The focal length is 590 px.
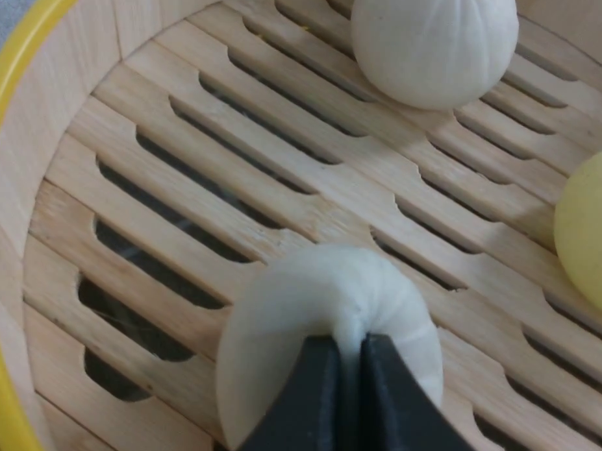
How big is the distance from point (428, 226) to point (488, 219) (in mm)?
21

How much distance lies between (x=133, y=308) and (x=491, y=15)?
137 millimetres

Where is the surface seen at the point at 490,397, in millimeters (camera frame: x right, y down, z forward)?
(52, 47, 158)

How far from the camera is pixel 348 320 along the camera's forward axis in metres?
0.114

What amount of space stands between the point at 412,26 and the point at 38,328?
0.136 metres

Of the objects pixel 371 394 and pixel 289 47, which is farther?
pixel 289 47

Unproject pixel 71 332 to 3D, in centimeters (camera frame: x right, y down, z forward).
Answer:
(-5.9, 2.8, 15.3)

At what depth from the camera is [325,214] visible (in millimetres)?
176

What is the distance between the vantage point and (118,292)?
0.527 feet

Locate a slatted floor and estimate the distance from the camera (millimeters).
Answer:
(226, 178), 179 millimeters

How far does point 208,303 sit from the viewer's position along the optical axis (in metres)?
0.166

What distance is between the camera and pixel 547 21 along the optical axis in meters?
0.218

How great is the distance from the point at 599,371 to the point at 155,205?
0.451ft

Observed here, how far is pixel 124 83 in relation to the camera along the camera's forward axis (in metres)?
0.189

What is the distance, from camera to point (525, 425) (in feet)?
0.513

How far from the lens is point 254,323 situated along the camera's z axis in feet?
0.404

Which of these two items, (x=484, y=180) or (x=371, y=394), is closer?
(x=371, y=394)
